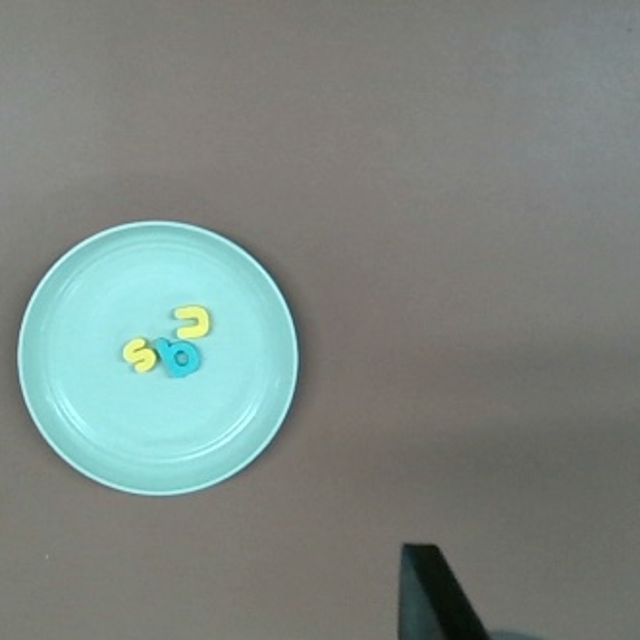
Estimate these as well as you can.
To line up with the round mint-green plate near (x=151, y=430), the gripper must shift left.
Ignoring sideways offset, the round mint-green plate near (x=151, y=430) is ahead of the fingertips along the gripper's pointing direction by 15.2 inches.
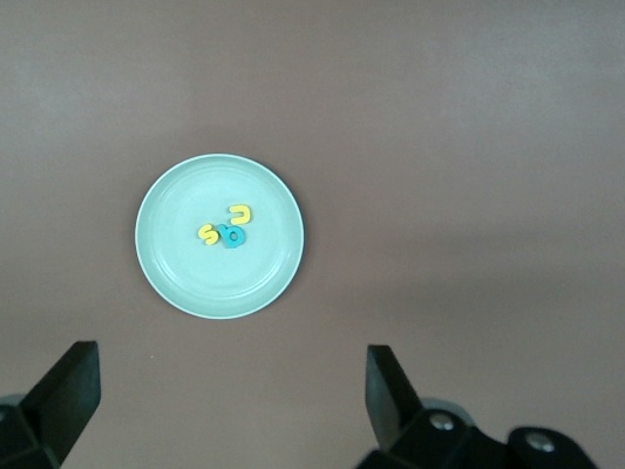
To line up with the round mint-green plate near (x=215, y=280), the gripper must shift left.
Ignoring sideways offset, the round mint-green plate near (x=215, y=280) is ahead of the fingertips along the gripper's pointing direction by 15.4 inches.
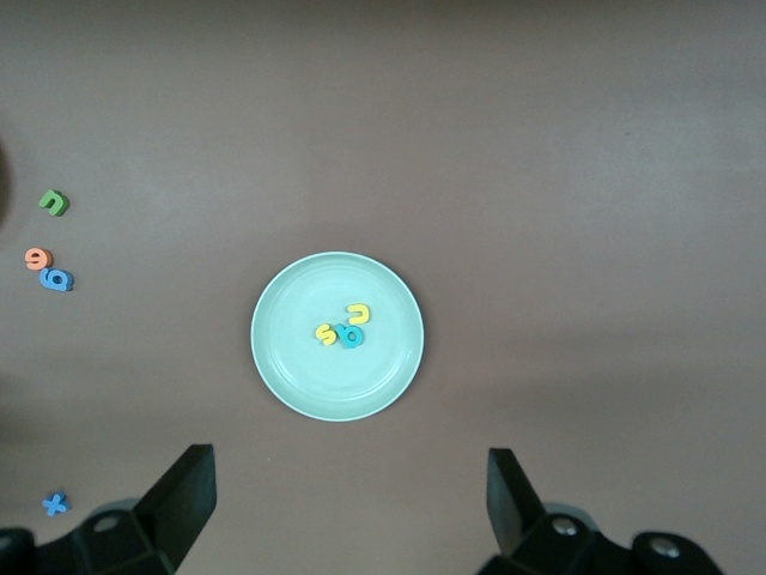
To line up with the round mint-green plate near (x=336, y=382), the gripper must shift left.
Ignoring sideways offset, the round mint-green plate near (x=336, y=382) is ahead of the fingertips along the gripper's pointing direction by 15.3 inches.
